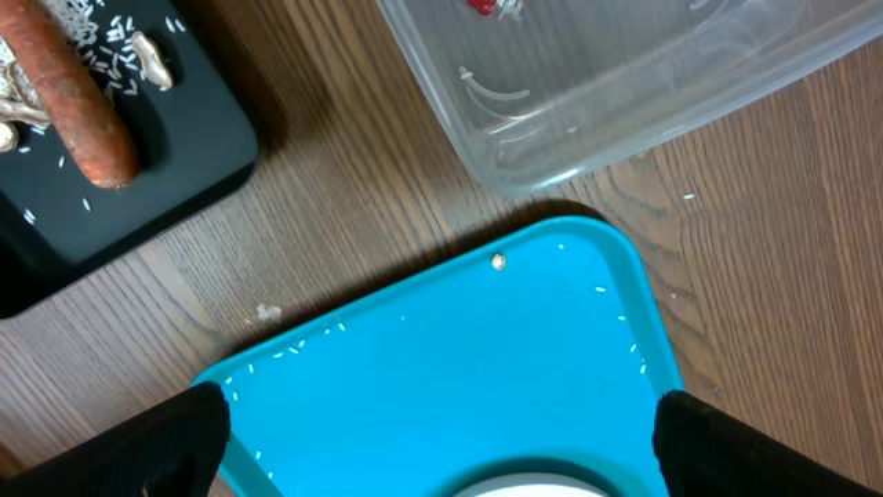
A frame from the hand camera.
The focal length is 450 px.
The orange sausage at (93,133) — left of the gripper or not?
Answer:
yep
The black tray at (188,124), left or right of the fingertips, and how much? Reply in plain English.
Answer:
Looks like 0.137 m left.
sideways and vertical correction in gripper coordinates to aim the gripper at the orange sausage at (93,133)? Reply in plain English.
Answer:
It's 0.171 m left and 0.028 m up.
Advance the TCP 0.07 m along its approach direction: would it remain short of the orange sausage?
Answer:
yep
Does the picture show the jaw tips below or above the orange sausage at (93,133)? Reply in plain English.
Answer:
In the picture, the jaw tips are below the orange sausage at (93,133).
